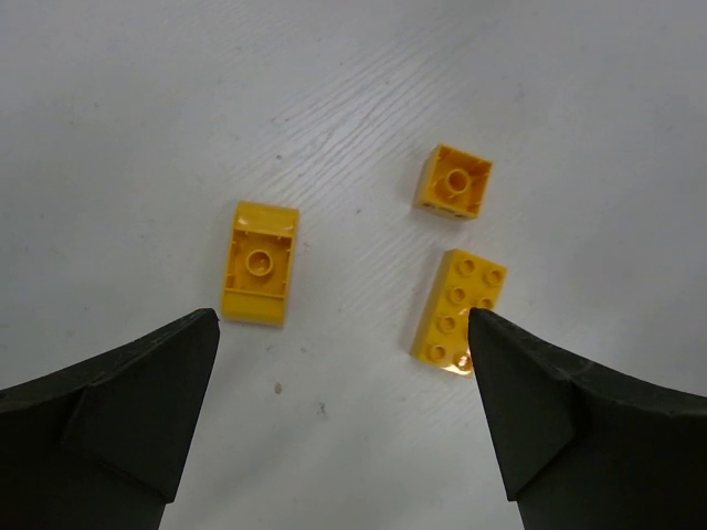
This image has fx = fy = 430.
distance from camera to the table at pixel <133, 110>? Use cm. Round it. approximately 23 cm
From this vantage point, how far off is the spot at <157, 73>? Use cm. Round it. approximately 23 cm
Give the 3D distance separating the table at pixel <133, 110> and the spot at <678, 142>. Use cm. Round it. approximately 33 cm
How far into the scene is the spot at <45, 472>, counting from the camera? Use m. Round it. approximately 0.07 m
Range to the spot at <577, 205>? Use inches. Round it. approximately 10 in
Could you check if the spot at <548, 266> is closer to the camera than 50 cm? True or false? true
